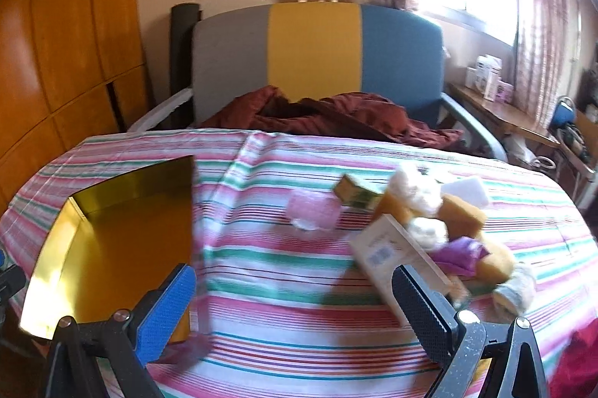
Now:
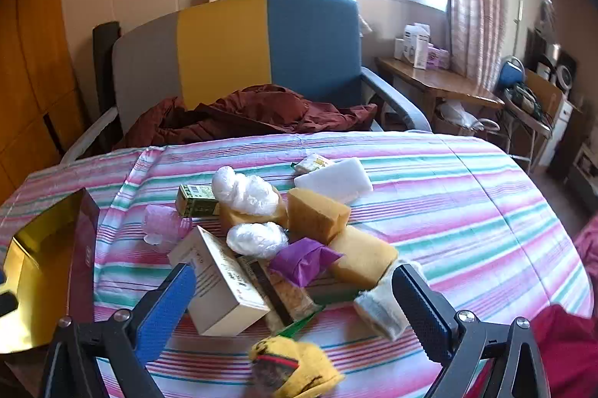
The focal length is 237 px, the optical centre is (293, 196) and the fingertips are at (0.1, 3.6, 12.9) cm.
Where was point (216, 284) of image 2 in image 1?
[421, 270]
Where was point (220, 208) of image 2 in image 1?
[384, 202]
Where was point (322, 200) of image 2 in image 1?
[470, 207]
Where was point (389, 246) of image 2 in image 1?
[508, 251]
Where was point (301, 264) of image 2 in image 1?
[472, 256]
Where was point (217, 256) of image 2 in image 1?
[412, 244]
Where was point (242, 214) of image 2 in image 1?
[413, 210]
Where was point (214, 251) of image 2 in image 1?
[409, 240]
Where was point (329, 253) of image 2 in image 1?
[485, 250]
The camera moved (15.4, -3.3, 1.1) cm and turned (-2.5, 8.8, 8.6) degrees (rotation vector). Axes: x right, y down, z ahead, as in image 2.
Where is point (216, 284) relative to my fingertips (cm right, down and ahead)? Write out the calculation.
Match in image 1: (421, 270)
Lens distortion: too large to triangulate
Estimated depth ≈ 18.1 cm
Right of the camera ≈ -6.4 cm
Down from the camera ≈ 7.4 cm
Offset = (right, down, depth) - fingertips = (-6.4, 7.4, 18.1) - (0.1, 3.6, 12.9) = (-6.5, 3.8, 5.2) cm
Between the fingers? no
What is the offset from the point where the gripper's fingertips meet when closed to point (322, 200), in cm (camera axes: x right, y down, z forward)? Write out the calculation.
Match in image 1: (470, 207)
Lens distortion: too large to triangulate
Estimated depth ≈ 26.2 cm
Right of the camera = (x - centre x) · depth / focal length = (322 - 293) · 26.2 / 237 = 3.2 cm
Down from the camera = (y - centre y) · depth / focal length = (200 - 196) · 26.2 / 237 = 0.4 cm
Offset = (right, down, depth) - fingertips = (3.2, 0.4, 26.2) - (0.1, 3.6, 12.9) = (3.1, -3.2, 13.3) cm
Between the fingers? no
